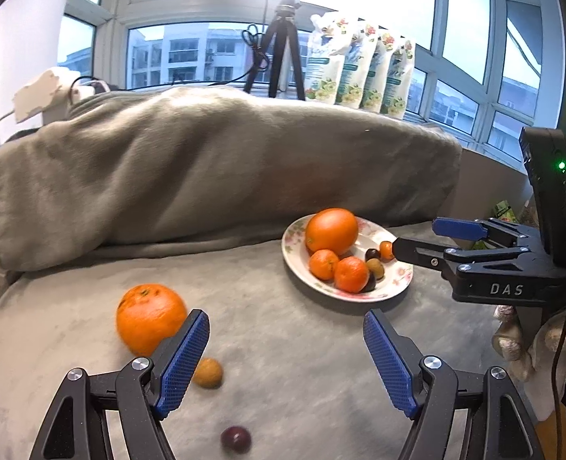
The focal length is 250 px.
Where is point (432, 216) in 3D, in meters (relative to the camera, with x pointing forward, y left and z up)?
(0.473, -0.326, 0.035)

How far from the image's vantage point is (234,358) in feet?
0.687

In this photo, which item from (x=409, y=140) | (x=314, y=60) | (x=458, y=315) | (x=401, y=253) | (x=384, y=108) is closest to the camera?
(x=401, y=253)

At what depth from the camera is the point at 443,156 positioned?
393 millimetres

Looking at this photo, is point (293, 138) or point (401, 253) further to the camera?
point (293, 138)

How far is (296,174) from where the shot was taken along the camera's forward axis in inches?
12.60

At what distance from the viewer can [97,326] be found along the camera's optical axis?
203 millimetres

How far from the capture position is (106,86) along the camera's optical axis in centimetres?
22.1

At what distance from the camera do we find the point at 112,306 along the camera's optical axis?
22.9 centimetres

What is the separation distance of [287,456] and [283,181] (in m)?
0.302

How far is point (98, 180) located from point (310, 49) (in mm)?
485

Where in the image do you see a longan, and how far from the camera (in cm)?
(208, 373), 17.4 cm

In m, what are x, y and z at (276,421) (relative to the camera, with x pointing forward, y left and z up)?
(0.160, 0.006, -0.156)

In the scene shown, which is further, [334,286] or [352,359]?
[334,286]

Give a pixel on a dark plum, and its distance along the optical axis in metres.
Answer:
(236, 439), 0.131 metres

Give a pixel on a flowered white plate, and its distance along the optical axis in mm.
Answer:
(396, 279), 293 mm

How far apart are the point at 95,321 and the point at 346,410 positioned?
277mm

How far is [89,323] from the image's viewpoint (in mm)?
203

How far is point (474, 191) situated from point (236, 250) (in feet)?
2.010

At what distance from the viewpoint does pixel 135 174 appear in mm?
240
